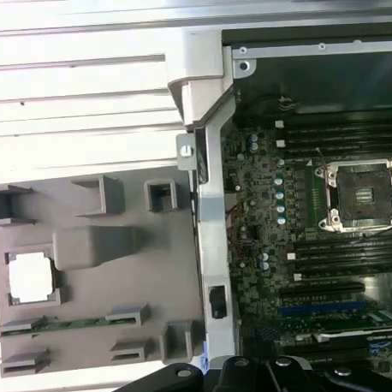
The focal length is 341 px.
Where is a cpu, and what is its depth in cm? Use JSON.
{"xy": [31, 279], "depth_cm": 34.7}
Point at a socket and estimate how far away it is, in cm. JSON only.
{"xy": [364, 197], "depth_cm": 35.8}
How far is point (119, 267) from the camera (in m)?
0.365
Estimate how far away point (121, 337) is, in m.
0.362
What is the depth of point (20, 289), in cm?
34.7
